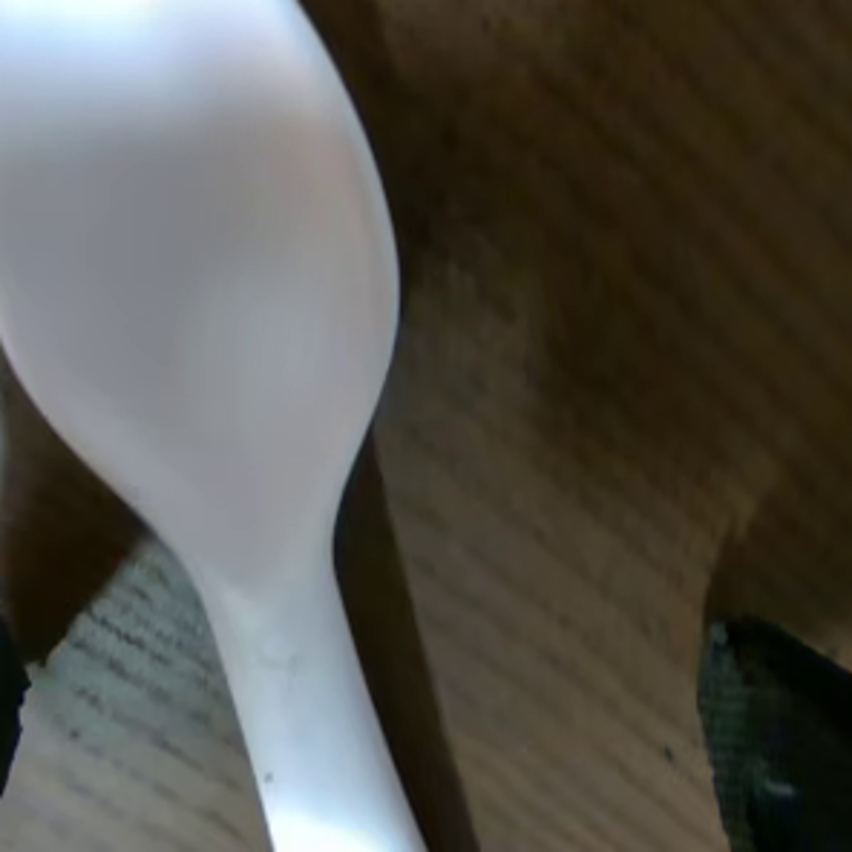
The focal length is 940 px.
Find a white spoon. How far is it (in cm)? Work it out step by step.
Position in the image: (174, 202)
Edge pixels: (35, 400), (394, 304)
Size in the image = √((394 − 35)² + (400 − 304)²) = 372 px
Real size ≈ 3.1 cm
Distance from the camera = focal length × real size ÷ size in the image = 940 × 3.1 ÷ 372 = 7.8 cm
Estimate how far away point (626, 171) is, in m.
0.079
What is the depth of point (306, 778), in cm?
9.4
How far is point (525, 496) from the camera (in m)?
0.092
